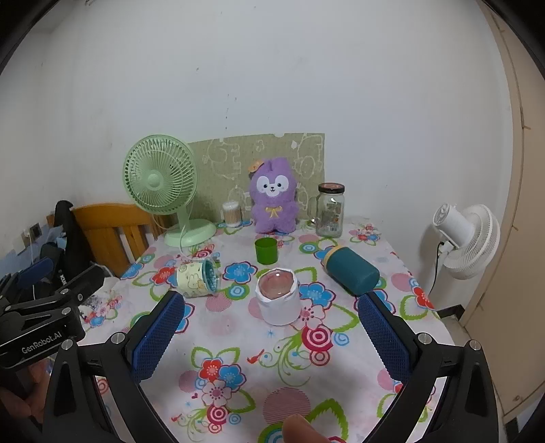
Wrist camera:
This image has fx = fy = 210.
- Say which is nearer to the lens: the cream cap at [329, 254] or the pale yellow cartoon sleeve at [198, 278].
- The closer one is the pale yellow cartoon sleeve.
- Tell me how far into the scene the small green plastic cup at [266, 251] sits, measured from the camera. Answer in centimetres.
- Approximately 45.9cm.
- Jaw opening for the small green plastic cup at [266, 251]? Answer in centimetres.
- I'd put it at 4.9cm.
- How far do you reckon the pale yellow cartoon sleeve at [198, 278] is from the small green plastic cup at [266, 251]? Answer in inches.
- Somewhere around 6.5in.
